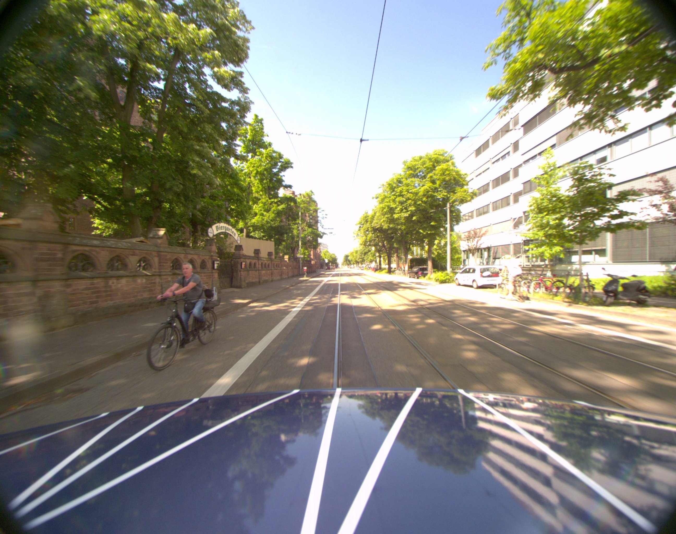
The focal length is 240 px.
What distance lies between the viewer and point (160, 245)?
8770 mm

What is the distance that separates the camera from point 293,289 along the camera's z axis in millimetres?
18135

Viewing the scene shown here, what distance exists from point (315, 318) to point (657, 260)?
21881 millimetres

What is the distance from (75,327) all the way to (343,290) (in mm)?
12332

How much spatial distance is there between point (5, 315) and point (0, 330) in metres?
0.28

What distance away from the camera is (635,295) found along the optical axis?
800 centimetres

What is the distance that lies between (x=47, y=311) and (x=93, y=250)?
1.83 meters

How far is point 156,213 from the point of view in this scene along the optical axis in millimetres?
11672

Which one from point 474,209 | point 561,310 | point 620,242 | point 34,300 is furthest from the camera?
point 474,209

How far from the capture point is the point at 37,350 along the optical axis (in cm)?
463

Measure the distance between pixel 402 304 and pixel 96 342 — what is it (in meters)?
9.19

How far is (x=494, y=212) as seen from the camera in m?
32.9

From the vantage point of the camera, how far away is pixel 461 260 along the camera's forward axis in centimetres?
4670

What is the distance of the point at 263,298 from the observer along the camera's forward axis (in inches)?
506

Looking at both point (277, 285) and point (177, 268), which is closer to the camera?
point (177, 268)

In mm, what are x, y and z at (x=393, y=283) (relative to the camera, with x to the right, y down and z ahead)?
(4687, 1199, 20692)

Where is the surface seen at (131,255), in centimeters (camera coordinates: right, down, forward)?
(-668, -46, 761)

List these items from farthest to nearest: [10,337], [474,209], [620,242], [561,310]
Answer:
[474,209], [620,242], [561,310], [10,337]

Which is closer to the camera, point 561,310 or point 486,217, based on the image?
point 561,310

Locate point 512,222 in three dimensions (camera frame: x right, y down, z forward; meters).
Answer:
(21.59, -5.83, 29.65)

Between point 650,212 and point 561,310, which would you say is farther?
point 650,212

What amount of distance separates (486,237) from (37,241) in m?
41.1

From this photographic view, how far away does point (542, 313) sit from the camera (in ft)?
26.3
